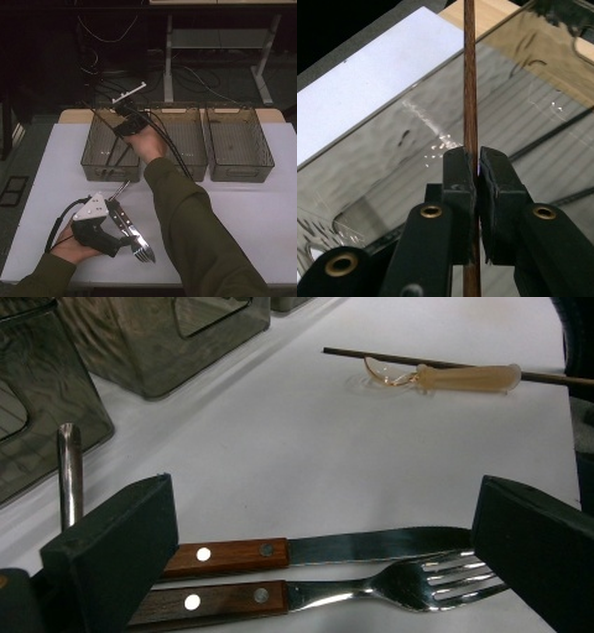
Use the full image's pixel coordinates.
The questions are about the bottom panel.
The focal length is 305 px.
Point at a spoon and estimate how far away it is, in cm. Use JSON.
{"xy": [448, 376], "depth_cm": 23.9}
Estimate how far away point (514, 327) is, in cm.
34.2
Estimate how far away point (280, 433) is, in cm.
20.0
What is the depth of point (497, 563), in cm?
7.8
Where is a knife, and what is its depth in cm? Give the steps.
Position in the image: (315, 548)
Opposite edges: (314, 536), (316, 563)
Size in pixels = √((316 - 314)² + (563 - 536)²) = 27 px
True size ≈ 1.2 cm
Depth = focal length · true size / size in pixels = 305 · 1.2 / 27 = 13.6 cm
